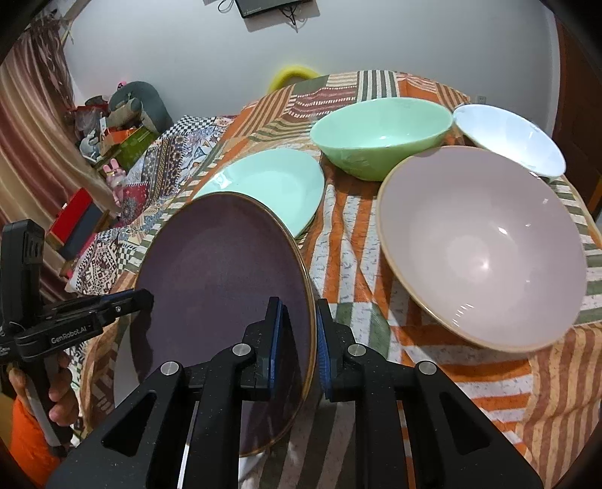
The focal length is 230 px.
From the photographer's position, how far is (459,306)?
0.12m

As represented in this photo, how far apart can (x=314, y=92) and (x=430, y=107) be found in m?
0.45

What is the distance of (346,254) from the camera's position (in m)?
0.15

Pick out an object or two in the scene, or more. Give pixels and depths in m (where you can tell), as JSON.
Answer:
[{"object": "pink bowl", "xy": [485, 248], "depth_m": 0.130}, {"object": "white bowl", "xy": [512, 139]}, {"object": "plain white wall", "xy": [188, 49]}, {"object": "green bowl", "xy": [380, 135], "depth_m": 0.229}]

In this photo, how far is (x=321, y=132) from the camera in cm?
21.8

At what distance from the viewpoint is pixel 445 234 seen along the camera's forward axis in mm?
147

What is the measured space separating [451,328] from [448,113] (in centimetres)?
19.3

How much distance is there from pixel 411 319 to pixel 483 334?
0.05 m

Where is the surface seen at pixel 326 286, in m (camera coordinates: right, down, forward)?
(0.021, 0.023, 0.149)

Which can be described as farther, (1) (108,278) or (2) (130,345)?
(1) (108,278)

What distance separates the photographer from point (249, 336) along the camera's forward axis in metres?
0.09

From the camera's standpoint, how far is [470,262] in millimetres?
134

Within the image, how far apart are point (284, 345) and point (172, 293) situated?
114mm

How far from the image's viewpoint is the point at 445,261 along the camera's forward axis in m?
0.14

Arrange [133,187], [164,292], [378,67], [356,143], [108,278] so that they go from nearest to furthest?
[164,292] < [356,143] < [108,278] < [133,187] < [378,67]

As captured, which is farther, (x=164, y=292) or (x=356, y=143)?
(x=356, y=143)

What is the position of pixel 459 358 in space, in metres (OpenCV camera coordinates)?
(0.097, 0.063, 0.100)

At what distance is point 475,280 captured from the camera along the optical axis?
0.13 metres
